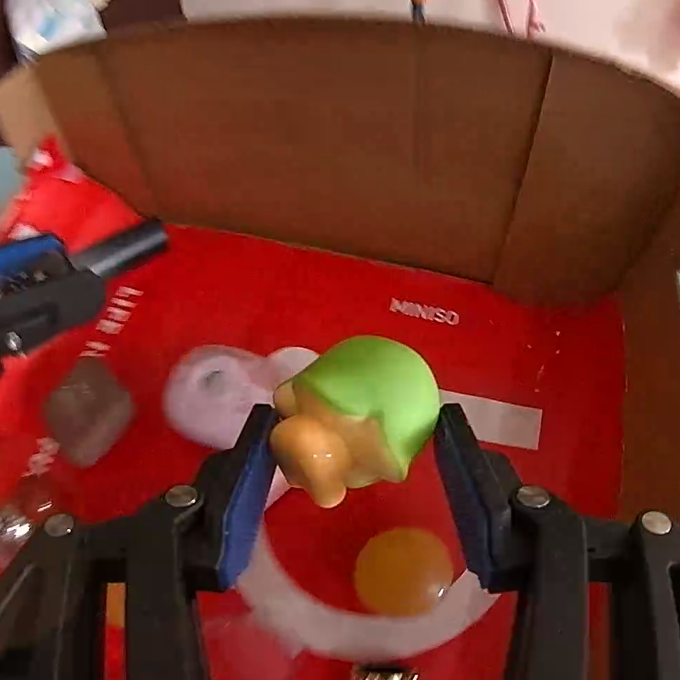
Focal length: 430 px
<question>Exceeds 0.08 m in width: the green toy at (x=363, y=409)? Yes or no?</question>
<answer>no</answer>
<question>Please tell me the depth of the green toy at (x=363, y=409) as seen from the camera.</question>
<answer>98 mm</answer>
